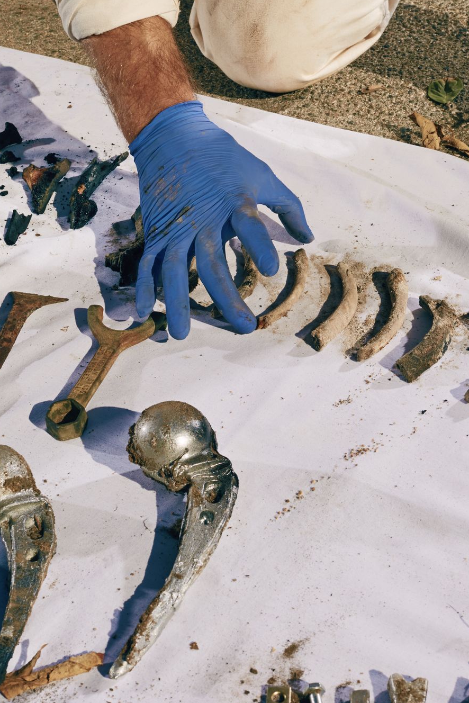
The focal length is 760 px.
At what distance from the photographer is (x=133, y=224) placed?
2835 mm

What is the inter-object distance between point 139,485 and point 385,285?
3.69 ft

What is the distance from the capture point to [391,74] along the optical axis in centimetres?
362

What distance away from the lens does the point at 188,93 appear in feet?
9.02

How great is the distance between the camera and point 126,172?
3.05 meters

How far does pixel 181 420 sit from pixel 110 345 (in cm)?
49

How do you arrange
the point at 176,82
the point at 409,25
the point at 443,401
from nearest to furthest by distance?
1. the point at 443,401
2. the point at 176,82
3. the point at 409,25

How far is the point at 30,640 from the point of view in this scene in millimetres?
1815

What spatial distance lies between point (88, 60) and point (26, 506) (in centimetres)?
224

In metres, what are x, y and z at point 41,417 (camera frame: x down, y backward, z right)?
(0.20, -2.27, -0.58)

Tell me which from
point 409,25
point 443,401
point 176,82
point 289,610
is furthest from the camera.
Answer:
point 409,25

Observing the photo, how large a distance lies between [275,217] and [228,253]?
26 centimetres

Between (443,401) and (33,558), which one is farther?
(443,401)

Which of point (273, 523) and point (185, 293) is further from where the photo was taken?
point (185, 293)

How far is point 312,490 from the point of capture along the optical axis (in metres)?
2.09

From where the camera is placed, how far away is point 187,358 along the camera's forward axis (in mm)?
2438

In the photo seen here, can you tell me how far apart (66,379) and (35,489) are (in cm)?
48

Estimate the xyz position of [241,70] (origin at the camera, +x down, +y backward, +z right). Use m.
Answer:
(-1.22, -3.29, 0.03)

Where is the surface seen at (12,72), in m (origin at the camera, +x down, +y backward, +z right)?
(-1.29, -3.47, -1.02)

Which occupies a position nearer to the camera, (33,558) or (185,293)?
(33,558)

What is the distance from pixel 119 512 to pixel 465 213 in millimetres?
1714

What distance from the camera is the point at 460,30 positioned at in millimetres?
3847

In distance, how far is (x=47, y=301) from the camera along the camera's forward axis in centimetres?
258
